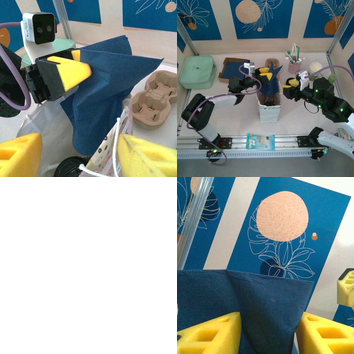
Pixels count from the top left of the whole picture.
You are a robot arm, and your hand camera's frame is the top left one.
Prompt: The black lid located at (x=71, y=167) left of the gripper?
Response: yes

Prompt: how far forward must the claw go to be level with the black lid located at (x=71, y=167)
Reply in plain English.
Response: In the pointing direction, the distance still to close between the jaws and the black lid located at (x=71, y=167) is 12.2 centimeters.

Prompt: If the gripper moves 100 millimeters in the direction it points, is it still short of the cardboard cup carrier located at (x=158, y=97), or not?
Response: yes

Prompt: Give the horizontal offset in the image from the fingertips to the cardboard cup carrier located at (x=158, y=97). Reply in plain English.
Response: The left/right gap between the gripper fingers and the cardboard cup carrier located at (x=158, y=97) measures 23.4 centimeters to the right.

